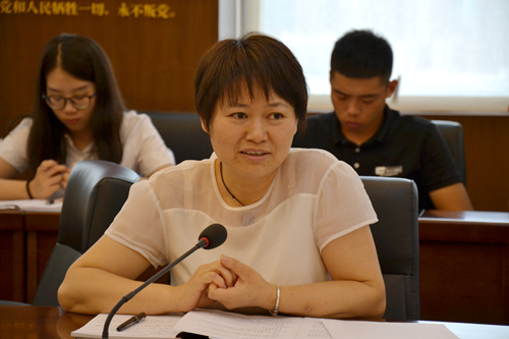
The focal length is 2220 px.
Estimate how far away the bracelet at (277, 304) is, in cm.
340.0
